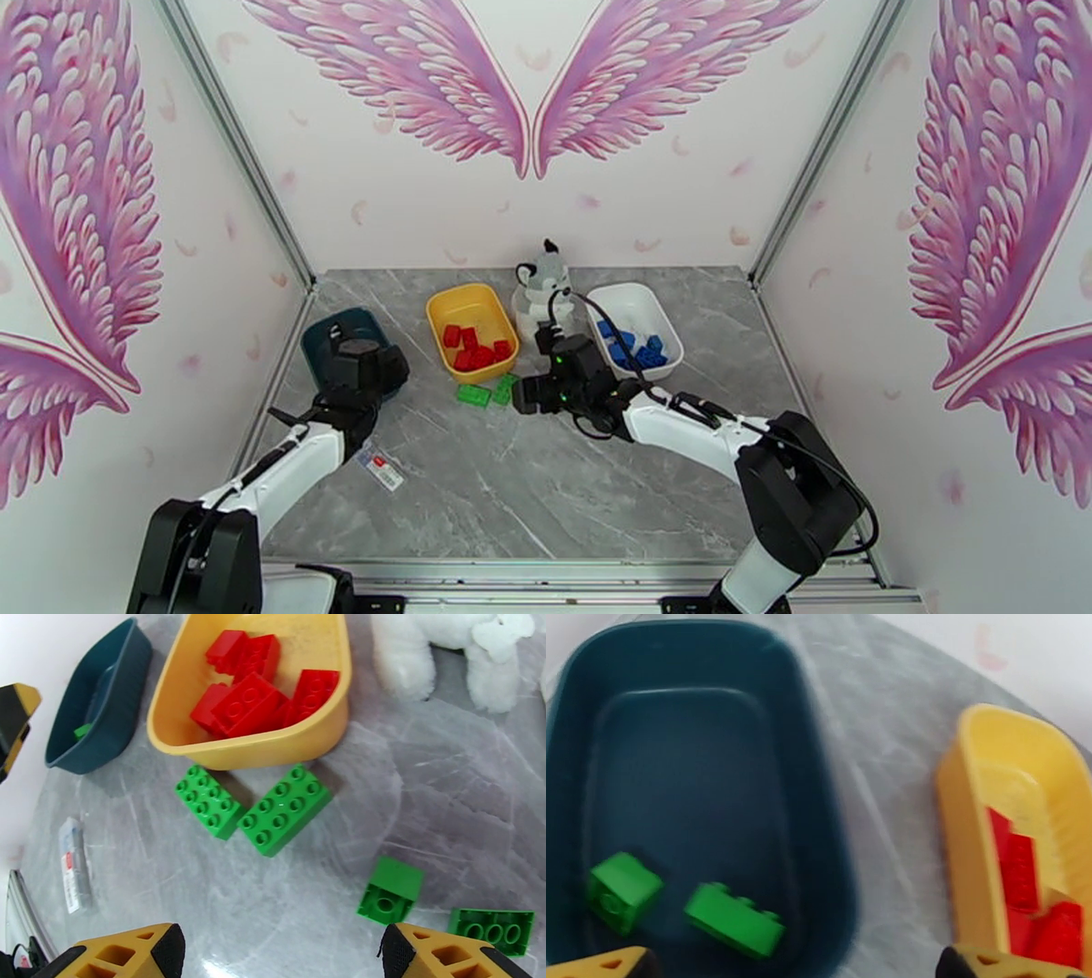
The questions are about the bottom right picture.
Compute the depth of the teal tub seen at [826, 796] in camera coordinates. (in meters)

0.203

Tell me if the tool tip is pointed at the teal tub seen at [826, 796] with no more than 0.009 m of miss.

No

